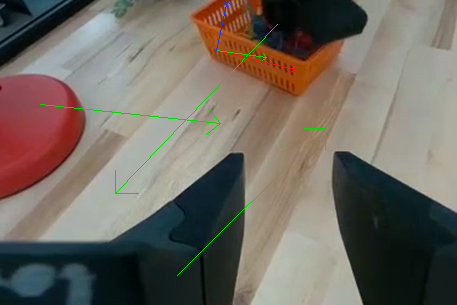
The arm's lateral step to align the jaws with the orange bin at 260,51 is 0.7 cm left.
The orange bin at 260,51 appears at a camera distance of 40.0 cm.
